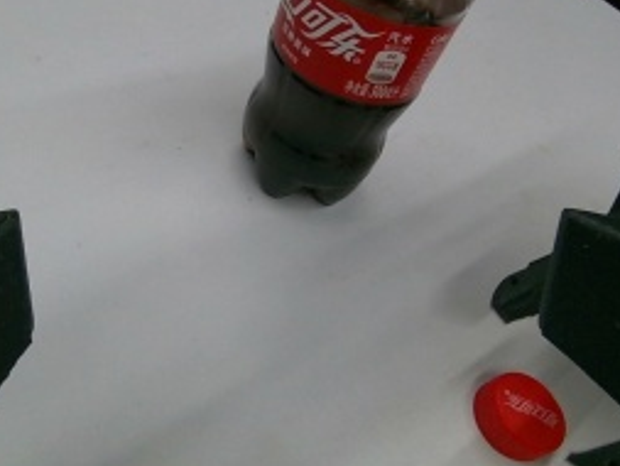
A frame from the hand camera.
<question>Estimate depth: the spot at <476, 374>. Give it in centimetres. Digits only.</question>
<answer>22.0</answer>
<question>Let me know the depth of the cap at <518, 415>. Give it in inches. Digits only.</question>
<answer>7.9</answer>
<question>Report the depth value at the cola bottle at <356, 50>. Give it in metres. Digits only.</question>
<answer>0.176</answer>
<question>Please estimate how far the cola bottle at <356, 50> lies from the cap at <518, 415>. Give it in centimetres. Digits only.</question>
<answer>14.1</answer>
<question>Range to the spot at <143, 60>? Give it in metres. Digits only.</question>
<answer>0.263</answer>
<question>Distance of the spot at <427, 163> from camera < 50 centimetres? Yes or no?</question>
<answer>Yes.</answer>
